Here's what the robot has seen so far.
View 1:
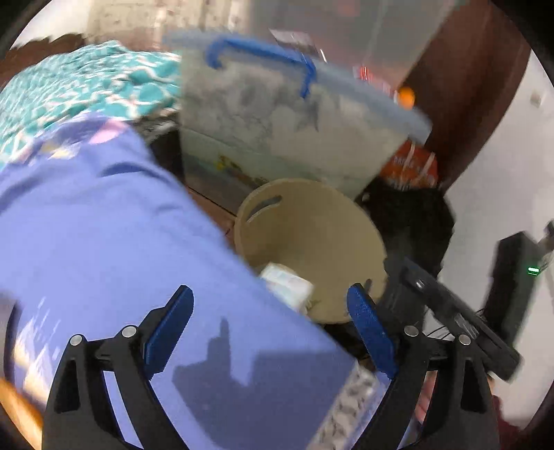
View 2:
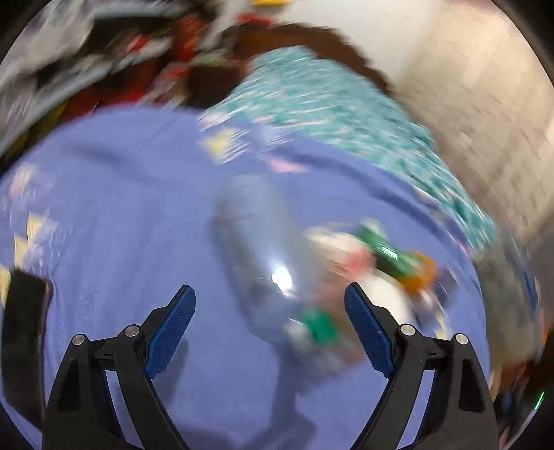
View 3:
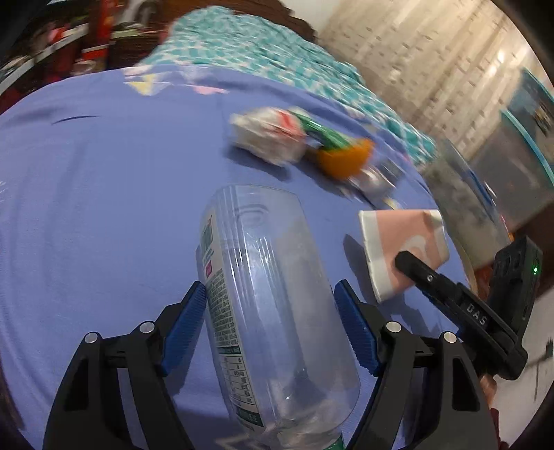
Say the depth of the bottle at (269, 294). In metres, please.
0.094 m

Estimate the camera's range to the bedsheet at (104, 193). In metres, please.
0.140 m

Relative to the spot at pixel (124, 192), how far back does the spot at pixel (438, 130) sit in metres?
0.785 m

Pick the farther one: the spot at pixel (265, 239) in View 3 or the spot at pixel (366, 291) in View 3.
the spot at pixel (366, 291) in View 3

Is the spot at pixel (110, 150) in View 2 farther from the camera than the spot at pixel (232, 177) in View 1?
no

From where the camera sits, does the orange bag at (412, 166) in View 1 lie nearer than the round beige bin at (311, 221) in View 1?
no

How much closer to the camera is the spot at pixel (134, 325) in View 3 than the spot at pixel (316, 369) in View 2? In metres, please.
0.069 m

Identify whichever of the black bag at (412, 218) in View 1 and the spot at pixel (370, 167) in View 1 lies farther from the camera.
the black bag at (412, 218) in View 1

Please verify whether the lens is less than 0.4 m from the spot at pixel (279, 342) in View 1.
yes

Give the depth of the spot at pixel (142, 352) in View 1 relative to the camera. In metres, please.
0.057 m

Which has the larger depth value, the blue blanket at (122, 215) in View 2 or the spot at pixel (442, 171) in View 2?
the spot at pixel (442, 171) in View 2

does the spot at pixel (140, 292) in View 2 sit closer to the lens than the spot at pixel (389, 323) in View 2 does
no

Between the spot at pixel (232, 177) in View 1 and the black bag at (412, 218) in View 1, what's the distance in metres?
0.618 m

